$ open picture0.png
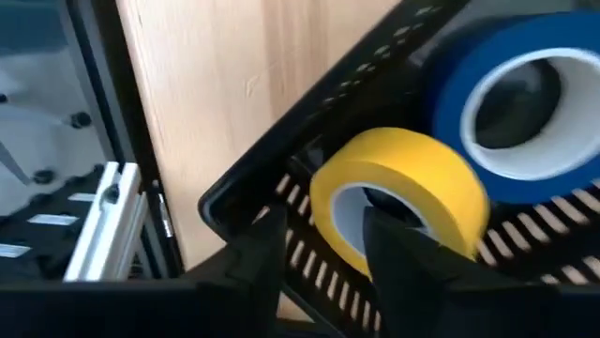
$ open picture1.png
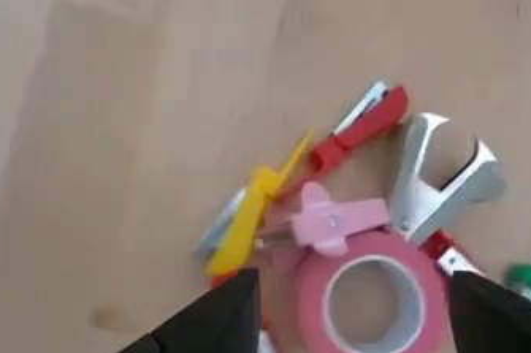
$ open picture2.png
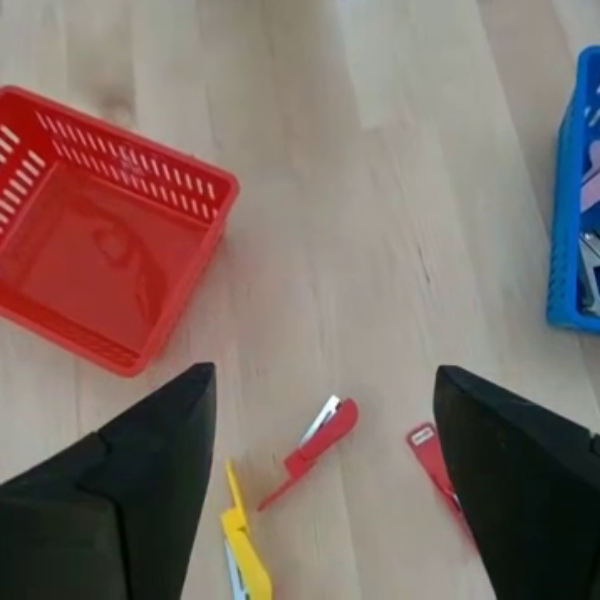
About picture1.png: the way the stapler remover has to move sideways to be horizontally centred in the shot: left.
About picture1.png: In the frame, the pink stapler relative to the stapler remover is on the left.
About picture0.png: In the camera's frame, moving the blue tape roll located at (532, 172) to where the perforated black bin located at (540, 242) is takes 0.011m right, 0.029m down and 0.009m forward.
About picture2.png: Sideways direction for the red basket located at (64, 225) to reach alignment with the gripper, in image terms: right.
